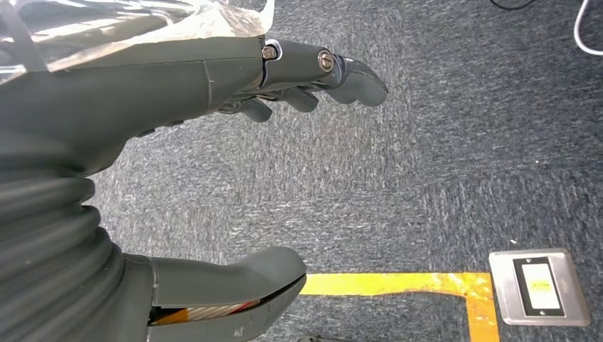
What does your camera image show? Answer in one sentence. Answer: It shows a dark grey robotic hand with its fingers and thumb open above a grey carpeted floor marked with yellow tape.
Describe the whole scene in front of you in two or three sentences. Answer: A dark grey robotic hand reaches in from the left, with clear plastic wrap over its upper side. Below it is a grey carpet with strips of yellow tape and a silver, square-shaped metal fitting near the lower right corner. Parts of a black cable and a white cable are visible at the upper right.
closer one? the spot at pixel [585, 214] / the spot at pixel [143, 167]
Answer in a sentence. Answer: The nearer to the camera, of the spot at pixel [585, 214] and the spot at pixel [143, 167], is the spot at pixel [585, 214].
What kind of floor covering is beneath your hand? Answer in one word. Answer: Carpet
